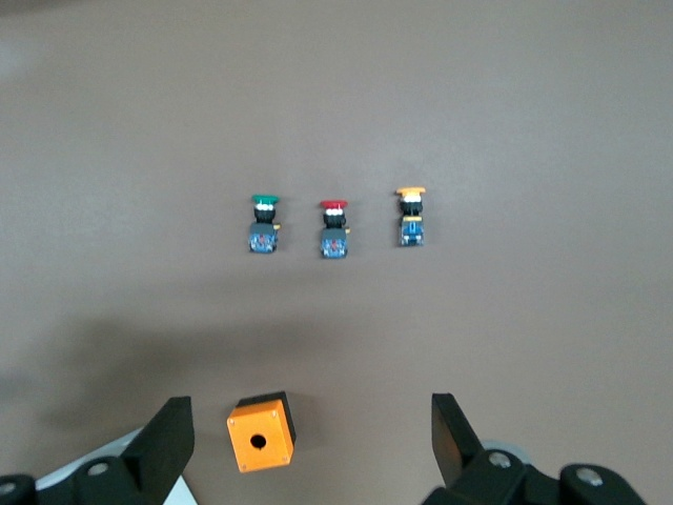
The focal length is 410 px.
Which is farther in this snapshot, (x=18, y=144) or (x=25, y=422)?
(x=25, y=422)

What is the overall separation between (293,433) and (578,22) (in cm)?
69.3

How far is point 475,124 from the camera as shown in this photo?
55.5 cm

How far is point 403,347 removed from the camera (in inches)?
23.16

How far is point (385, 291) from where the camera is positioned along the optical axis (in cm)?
58.2

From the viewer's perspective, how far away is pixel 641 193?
0.553 m

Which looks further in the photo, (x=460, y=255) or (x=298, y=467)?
(x=298, y=467)

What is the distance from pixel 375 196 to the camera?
22.46 inches

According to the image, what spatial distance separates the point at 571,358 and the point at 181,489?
60.2cm

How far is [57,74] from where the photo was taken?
22.67 inches

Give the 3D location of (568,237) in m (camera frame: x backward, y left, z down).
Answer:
(-0.563, -0.319, -0.024)

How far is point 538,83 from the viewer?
54.6cm

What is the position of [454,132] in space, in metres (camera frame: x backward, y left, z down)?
(-0.557, -0.159, -0.168)

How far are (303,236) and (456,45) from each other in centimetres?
33.3

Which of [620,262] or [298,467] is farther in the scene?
[298,467]

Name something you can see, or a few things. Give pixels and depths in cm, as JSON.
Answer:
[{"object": "green button", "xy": [264, 221], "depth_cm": 56.3}]

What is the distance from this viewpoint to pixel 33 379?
24.32 inches

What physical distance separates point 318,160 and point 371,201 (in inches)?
3.72
